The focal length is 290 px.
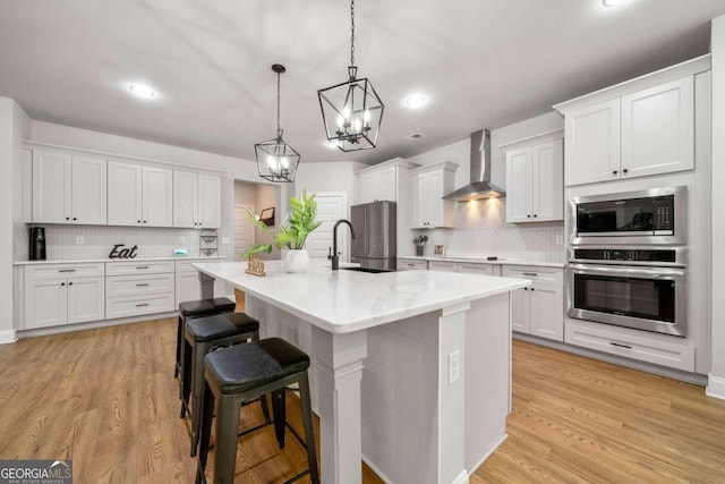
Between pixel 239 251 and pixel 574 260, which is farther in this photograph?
pixel 239 251

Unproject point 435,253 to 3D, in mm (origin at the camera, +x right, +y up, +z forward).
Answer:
(1239, -192, 4957)

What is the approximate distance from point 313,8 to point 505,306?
2.30m

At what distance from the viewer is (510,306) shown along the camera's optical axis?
5.59ft

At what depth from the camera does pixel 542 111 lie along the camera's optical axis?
3.63m

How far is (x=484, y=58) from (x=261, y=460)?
3.36 metres

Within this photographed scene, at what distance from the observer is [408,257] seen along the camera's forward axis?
185 inches

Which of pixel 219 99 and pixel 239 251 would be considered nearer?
pixel 219 99

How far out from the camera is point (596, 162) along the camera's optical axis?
2.78 meters

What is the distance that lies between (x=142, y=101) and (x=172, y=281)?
2.48 m

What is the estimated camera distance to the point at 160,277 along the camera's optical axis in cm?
431

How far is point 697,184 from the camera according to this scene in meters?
2.28

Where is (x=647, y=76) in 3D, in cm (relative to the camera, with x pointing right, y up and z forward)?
(240, 139, 246)

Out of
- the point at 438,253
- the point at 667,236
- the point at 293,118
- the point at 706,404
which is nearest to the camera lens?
the point at 706,404

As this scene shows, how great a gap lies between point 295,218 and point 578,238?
275 cm

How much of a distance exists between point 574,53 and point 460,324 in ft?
8.97

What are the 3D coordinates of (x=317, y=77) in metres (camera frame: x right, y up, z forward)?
(-0.44, 1.60, 2.85)

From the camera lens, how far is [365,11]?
6.66 feet

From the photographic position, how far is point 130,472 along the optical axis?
143cm

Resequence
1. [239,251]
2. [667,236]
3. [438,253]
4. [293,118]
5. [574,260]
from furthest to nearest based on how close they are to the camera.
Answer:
[239,251] > [438,253] > [293,118] > [574,260] > [667,236]

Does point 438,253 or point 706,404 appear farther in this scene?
point 438,253

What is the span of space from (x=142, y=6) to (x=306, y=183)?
3980mm

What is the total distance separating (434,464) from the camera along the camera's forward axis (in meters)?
1.16
